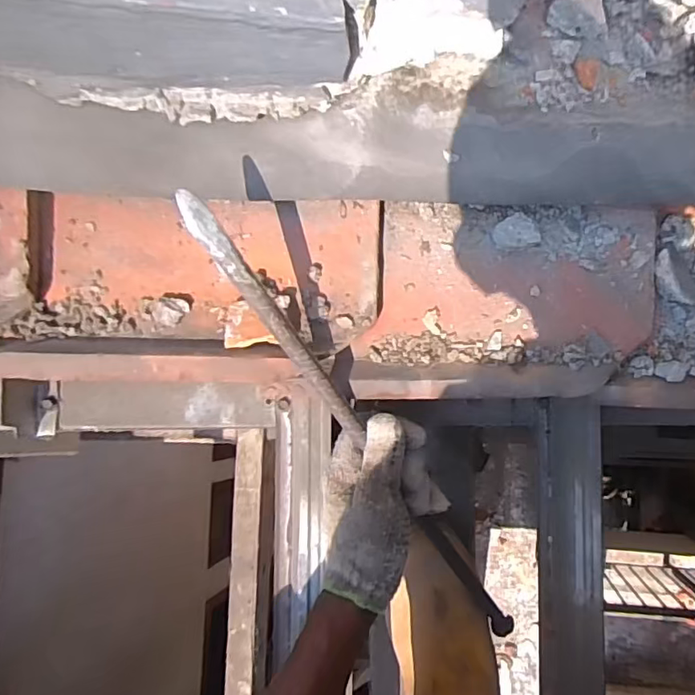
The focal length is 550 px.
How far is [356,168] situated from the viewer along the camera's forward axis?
36.4 cm

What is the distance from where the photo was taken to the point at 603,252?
0.405m

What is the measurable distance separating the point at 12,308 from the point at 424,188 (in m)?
0.276

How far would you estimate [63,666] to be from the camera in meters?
1.272

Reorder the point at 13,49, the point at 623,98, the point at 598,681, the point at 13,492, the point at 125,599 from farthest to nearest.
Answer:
the point at 125,599, the point at 13,492, the point at 598,681, the point at 623,98, the point at 13,49

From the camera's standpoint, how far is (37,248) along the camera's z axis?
15.19 inches

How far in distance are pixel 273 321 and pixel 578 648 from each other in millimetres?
364

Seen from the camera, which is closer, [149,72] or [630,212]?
[149,72]

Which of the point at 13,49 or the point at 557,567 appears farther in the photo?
the point at 557,567

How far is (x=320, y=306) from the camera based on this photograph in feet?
1.259

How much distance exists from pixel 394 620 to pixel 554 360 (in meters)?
0.322

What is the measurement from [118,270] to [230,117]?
126 mm

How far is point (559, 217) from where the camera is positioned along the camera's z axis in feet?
1.320

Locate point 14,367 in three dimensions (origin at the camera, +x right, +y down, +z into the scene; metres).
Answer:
(-0.218, 0.015, 0.400)

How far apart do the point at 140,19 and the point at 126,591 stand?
4.600ft

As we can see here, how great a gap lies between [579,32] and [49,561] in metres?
1.362

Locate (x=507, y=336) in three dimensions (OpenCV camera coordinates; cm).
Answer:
(12.2, -0.8, 40.3)

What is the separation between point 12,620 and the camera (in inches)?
46.93

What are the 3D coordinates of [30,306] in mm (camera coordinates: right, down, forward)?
(-199, -24, 384)

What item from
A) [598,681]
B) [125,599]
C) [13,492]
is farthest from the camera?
[125,599]

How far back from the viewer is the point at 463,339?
404 millimetres

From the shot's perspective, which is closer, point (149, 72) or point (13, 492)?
point (149, 72)

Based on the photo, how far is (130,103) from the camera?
1.184ft
